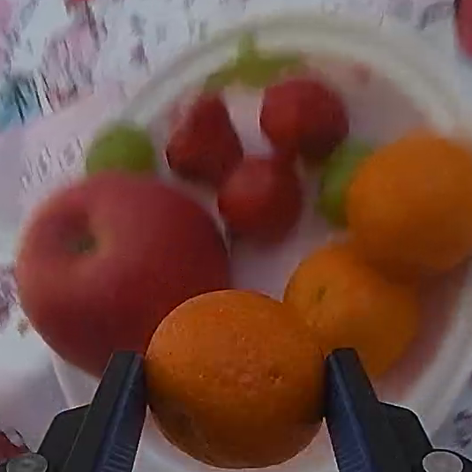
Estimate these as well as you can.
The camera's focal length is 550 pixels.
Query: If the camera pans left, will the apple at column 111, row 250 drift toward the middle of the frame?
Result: yes
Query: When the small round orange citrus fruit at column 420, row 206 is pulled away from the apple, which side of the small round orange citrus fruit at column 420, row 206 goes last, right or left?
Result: left
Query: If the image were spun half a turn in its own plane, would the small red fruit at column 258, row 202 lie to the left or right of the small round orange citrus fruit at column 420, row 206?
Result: right
